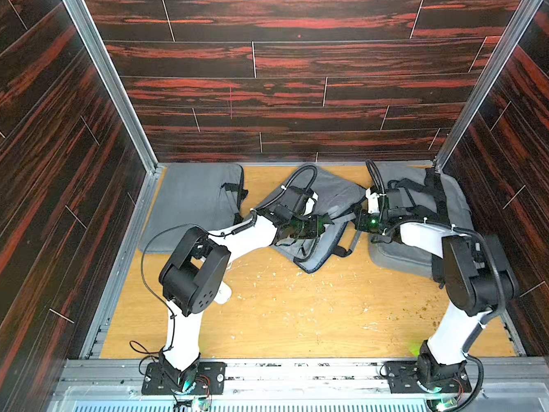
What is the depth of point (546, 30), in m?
0.76
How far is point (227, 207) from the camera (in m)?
1.06
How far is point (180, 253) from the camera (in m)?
0.53
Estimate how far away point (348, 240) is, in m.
0.99
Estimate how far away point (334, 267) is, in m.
0.94
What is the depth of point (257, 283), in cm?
90.6
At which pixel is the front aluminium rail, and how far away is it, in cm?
(256, 385), 74.9 cm
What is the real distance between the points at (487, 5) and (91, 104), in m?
1.14
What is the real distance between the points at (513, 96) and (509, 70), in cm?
8.7
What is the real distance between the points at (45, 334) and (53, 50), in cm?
68.6
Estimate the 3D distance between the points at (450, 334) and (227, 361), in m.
0.54
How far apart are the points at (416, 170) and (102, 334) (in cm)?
114.5
